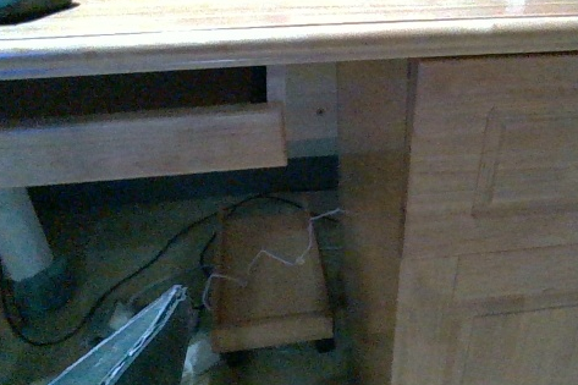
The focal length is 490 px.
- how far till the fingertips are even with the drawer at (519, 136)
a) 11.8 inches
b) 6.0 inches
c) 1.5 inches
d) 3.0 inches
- a
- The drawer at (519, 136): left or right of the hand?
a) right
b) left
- a
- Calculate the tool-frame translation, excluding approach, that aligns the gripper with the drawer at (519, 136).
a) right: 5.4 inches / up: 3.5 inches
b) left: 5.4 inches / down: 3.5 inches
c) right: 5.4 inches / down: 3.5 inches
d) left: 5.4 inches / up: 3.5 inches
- c
